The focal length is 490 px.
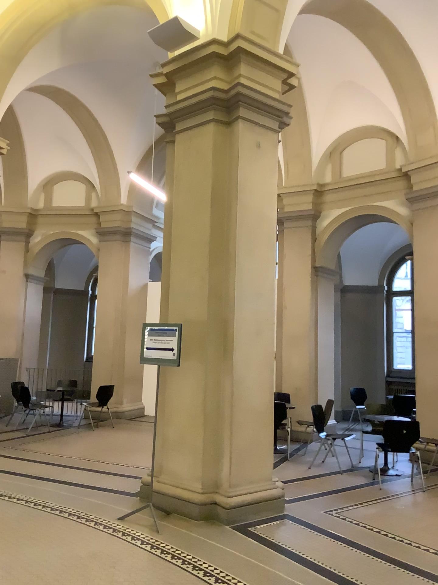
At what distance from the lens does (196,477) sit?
470 centimetres

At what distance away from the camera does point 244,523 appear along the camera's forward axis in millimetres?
4332

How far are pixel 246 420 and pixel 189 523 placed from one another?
108cm

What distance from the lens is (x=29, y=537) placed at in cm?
393

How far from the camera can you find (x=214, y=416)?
474 centimetres

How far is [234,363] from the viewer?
15.8ft

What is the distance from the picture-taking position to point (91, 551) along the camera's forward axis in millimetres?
3730

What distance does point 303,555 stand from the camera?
377cm

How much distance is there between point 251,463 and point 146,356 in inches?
58.7

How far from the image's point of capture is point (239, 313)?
16.0 ft

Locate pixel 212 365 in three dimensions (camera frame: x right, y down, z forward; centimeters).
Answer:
(-8, 74, 482)

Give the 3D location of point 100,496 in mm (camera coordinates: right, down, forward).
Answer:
(-1203, 2060, 4898)

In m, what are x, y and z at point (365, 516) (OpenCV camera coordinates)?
(1.38, 2.14, 4.63)

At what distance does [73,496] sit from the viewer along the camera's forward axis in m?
4.88
